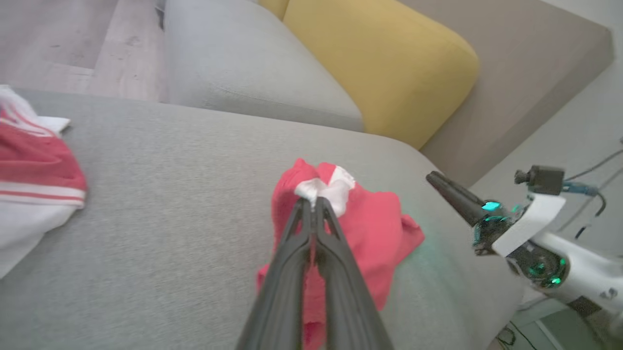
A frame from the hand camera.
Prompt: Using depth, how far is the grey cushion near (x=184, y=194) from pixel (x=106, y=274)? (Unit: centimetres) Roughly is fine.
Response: Around 10cm, point to point.

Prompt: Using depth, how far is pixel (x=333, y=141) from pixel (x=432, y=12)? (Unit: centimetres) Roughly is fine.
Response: Around 96cm, point to point.

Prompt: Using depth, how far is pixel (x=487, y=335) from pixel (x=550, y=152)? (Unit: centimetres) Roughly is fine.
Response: Around 97cm, point to point.

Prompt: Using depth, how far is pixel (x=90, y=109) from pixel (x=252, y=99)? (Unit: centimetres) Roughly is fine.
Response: Around 34cm, point to point.

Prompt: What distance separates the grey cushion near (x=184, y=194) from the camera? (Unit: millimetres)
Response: Estimated at 258mm.

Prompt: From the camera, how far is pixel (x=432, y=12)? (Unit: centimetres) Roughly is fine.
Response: It's roughly 100cm from the lens.

